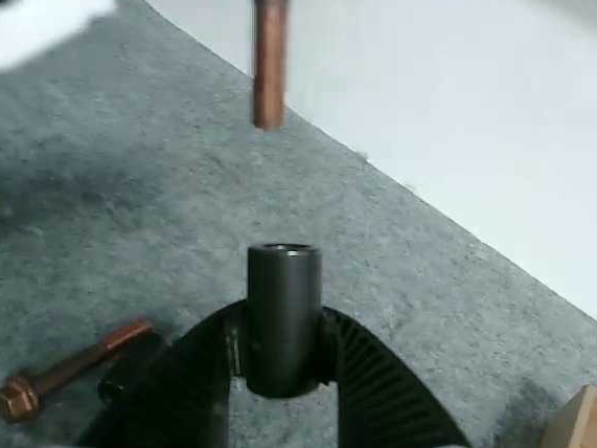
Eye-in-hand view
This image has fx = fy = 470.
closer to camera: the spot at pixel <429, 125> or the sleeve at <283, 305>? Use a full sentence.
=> Of the spot at pixel <429, 125> and the sleeve at <283, 305>, the shallower in depth is the sleeve at <283, 305>.
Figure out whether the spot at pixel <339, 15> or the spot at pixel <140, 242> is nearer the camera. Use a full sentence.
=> Measured from the camera, the closer of the spot at pixel <140, 242> and the spot at pixel <339, 15> is the spot at pixel <140, 242>.
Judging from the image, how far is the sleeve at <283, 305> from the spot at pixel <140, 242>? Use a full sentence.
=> Going straight from the sleeve at <283, 305> to the spot at pixel <140, 242> covers 198 millimeters.
